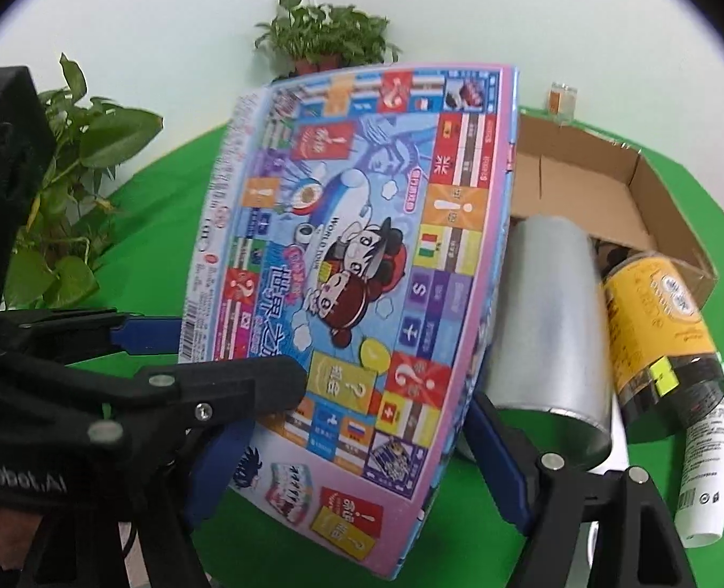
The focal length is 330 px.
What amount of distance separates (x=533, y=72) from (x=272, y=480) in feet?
3.734

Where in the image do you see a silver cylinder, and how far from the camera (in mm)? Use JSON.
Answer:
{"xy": [547, 339], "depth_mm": 118}

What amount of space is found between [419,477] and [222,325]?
0.094 m

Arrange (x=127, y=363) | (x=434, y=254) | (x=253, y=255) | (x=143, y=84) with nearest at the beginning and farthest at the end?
(x=434, y=254)
(x=253, y=255)
(x=127, y=363)
(x=143, y=84)

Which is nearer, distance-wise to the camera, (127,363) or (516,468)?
(516,468)

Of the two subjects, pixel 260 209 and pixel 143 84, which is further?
pixel 143 84

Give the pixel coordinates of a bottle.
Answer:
(659, 329)

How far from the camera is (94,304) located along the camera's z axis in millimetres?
297

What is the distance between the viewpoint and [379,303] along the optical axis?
9.6cm

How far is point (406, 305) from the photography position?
9.2cm

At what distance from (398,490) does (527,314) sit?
3.65 inches

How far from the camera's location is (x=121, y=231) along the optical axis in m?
0.413

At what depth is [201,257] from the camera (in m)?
0.133

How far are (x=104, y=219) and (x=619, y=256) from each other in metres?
0.690

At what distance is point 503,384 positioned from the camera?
4.49 inches

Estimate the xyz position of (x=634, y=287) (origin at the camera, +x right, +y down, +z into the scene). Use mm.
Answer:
(170, -5, 150)

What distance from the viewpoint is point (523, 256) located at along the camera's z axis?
16.3cm

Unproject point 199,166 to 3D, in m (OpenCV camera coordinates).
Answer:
(-0.321, -0.254, 0.553)

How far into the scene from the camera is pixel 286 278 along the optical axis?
0.112 metres
